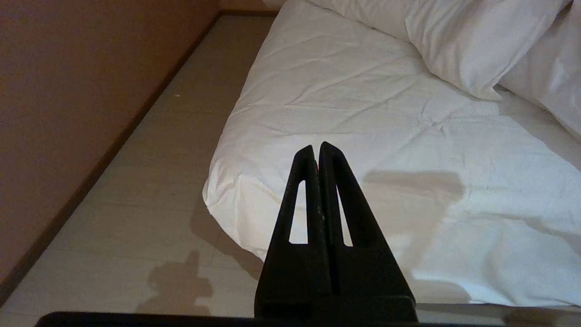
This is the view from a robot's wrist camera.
Depth-wise, the wall at (x=67, y=91) exceeds the folded duvet at (x=472, y=46) by 47.1 cm.
Depth-wise, the point at (x=160, y=46) exceeds the point at (x=510, y=174) by 105.2 cm.
Depth-wise, the point at (x=413, y=41) exceeds the point at (x=520, y=205) by 25.2 cm.
